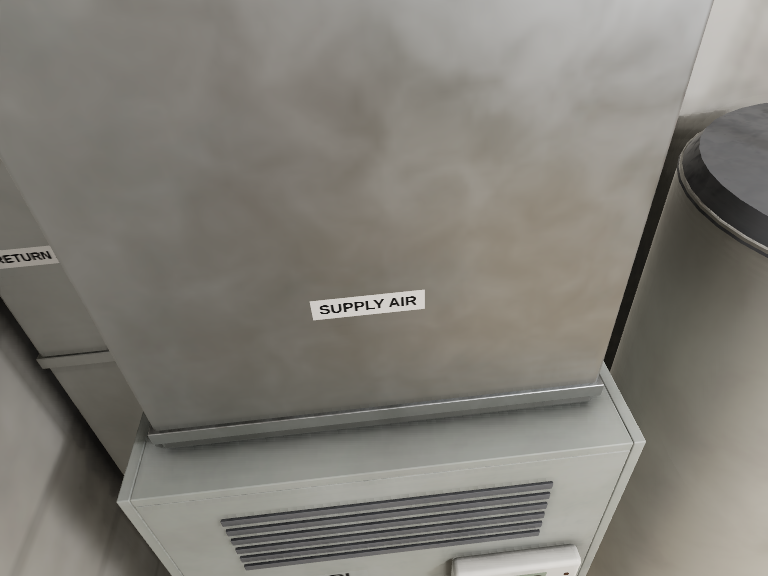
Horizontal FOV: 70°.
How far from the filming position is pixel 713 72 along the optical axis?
104.7 cm

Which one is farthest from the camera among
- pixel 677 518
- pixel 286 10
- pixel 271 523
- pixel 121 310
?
pixel 677 518

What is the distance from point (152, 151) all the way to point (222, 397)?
292mm

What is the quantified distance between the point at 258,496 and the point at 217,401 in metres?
0.122

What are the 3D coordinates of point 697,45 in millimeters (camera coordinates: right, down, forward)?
(226, -175, 395)

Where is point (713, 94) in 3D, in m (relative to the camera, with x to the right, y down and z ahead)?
(0.648, -0.380, 1.077)

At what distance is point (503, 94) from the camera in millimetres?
405

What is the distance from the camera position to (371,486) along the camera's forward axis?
63.3cm

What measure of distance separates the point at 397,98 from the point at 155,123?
6.93 inches

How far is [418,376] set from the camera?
0.606 meters

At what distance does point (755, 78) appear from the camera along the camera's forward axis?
3.488 feet

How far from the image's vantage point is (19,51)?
356 mm

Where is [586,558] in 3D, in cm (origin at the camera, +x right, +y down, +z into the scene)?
(30.4, 40.7, 82.3)

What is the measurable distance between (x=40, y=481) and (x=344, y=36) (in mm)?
692

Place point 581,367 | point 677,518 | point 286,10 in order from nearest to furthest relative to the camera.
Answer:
point 286,10 → point 581,367 → point 677,518

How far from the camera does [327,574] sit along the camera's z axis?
77.5 cm

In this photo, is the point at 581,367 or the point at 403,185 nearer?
the point at 403,185

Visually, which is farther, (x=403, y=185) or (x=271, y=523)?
(x=271, y=523)

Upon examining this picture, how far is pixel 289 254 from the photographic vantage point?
48.2cm

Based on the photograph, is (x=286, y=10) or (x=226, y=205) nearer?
(x=286, y=10)

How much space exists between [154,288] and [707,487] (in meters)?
0.994

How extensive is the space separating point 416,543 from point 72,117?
2.099ft

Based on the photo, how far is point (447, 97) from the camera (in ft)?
1.322
